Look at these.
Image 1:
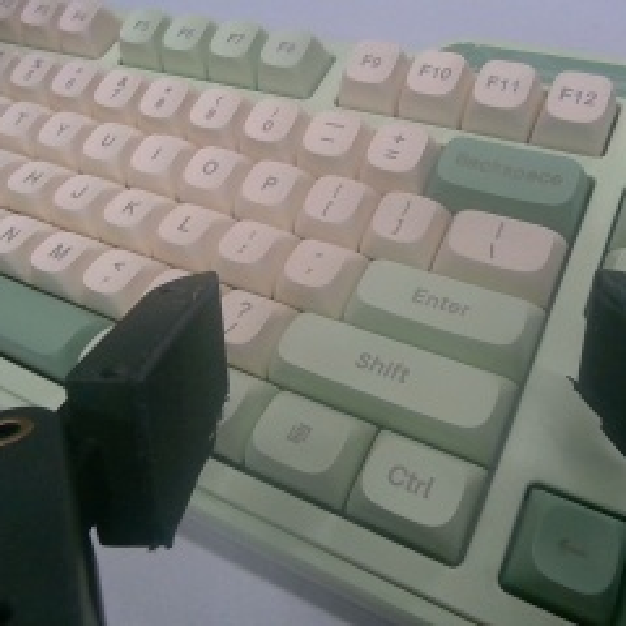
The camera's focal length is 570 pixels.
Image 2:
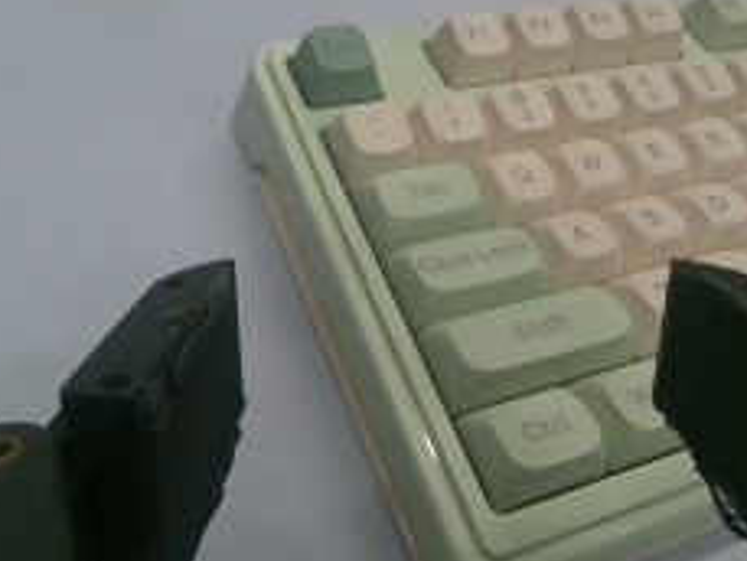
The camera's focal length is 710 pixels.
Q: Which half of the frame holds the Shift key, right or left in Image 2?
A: Right.
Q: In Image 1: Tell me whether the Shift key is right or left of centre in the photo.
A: Right.
